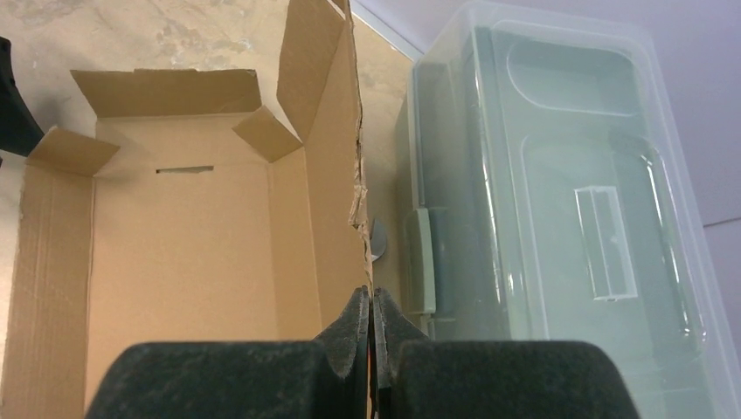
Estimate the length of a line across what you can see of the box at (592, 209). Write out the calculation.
True size ≈ 23.1 cm
Edges: (406, 217), (696, 205)
Apparent size = √((696 - 406)² + (217 - 205)²) = 290 px
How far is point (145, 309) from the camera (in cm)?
37.4
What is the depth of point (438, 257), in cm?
32.0
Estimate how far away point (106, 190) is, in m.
0.40
